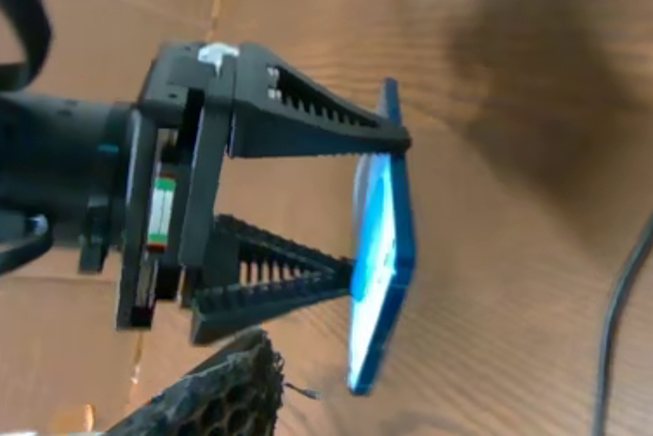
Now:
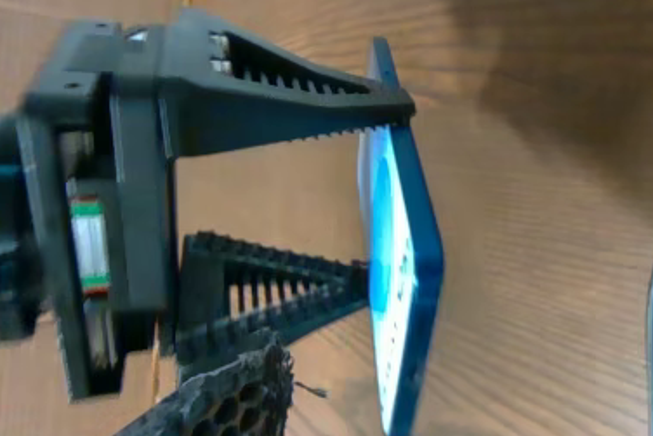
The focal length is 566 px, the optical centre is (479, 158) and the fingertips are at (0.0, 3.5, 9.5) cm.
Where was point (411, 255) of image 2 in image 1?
[393, 252]
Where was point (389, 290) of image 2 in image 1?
[370, 280]
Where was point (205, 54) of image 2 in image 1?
[264, 84]
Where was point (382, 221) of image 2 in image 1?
[372, 228]
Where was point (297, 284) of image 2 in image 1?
[295, 268]
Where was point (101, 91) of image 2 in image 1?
[191, 102]
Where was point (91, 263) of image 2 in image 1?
[157, 224]
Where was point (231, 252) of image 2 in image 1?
[246, 234]
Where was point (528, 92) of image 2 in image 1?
[516, 128]
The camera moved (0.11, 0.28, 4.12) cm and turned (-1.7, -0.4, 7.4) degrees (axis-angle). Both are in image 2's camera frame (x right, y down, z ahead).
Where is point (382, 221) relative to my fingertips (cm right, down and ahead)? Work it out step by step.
Match in image 1: (372, 228)
Lens distortion: small
Corrected for the turn = (372, 228) rotated by (1.7, 0.4, -7.4) degrees = (385, 224)
Disparity in x = 385 − 382 = 3 px, too small to triangulate
Depth ≈ 18.8 cm
Right of the camera = (x − centre x) × depth / focal length = (382 − 479) × 18.8 / 566 = -3.2 cm
Down from the camera = (y − centre y) × depth / focal length = (221 − 158) × 18.8 / 566 = 2.1 cm
Offset = (right, down, depth) − fingertips = (-3.2, 2.1, 18.8) − (0.0, 3.5, 9.5) = (-3.2, -1.4, 9.3) cm
Would the fingertips close on that exact spot? no
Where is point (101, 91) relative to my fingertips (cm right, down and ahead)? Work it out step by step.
Match in image 1: (191, 102)
Lens distortion: small
Corrected for the turn = (191, 102) rotated by (1.7, 0.4, -7.4) degrees = (189, 123)
Disparity in x = 189 − 101 = 88 px
Pixels from centre = 189 − 479 = -290 px
Depth = (focal length × move right − pixels from centre × move ahead) / disparity = (566 × 0.11 − (-290) × 4.12) / 88 = (62.26 − (-1194.8)) / 88 = 1257.06 / 88 = 14.3 cm
Right of the camera = (x − centre x) × depth / focal length = (101 − 479) × 14.3 / 566 = -9.6 cm
Down from the camera = (y − centre y) × depth / focal length = (91 − 158) × 14.3 / 566 = -1.7 cm
Offset = (right, down, depth) − fingertips = (-9.6, -1.7, 14.3) − (0.0, 3.5, 9.5) = (-9.6, -5.2, 4.8) cm
Would the fingertips close on that exact spot? no
